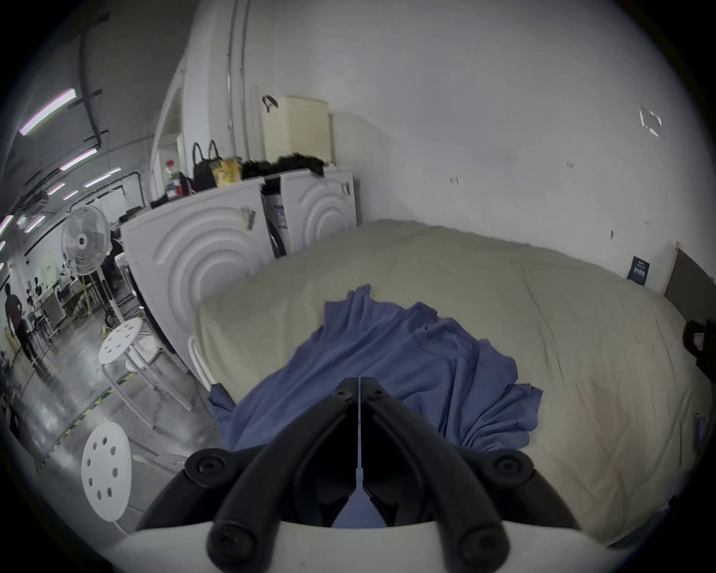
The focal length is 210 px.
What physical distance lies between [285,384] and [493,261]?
0.747 meters

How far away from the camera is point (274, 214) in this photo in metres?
0.888

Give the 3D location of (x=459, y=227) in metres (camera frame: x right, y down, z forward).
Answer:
(0.584, -0.346, 1.105)

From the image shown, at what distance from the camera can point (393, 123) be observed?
1010 millimetres

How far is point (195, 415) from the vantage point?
664 mm

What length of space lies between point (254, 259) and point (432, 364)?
754mm

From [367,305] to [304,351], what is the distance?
0.180m

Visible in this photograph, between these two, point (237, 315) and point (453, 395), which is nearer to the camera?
point (453, 395)

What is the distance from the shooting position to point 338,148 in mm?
1290

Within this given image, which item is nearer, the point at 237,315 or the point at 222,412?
the point at 222,412

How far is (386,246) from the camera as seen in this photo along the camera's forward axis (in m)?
0.832

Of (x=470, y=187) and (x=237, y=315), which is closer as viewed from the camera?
(x=237, y=315)

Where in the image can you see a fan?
[82,240]

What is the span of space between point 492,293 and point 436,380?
33.6 cm

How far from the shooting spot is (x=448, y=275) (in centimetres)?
60.1

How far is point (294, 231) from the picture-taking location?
0.931 m

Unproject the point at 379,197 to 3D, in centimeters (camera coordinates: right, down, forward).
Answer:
(14.1, -59.2, 131.3)

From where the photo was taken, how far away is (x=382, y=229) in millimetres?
1028
